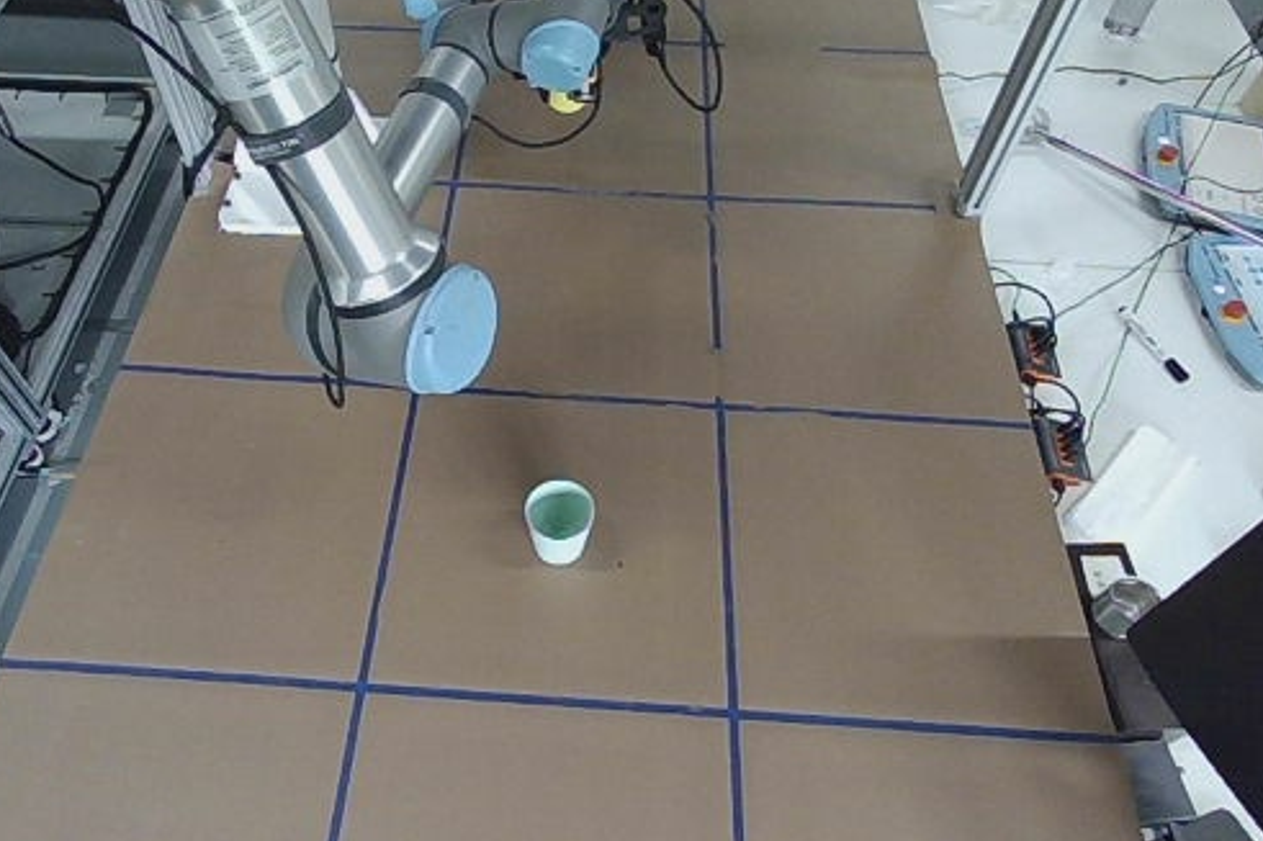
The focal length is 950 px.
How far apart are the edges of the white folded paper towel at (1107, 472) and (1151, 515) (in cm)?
7.6
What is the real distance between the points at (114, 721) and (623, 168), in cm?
105.4
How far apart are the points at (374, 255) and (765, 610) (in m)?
0.60
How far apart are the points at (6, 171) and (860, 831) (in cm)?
266.5
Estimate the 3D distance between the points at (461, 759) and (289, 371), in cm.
56.3
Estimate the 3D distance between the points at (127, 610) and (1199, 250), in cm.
164.1
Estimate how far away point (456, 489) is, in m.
1.16
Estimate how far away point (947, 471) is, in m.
1.18
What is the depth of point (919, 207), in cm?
144.8
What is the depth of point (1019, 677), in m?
1.03
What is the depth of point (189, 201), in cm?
144.9
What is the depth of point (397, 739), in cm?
98.8
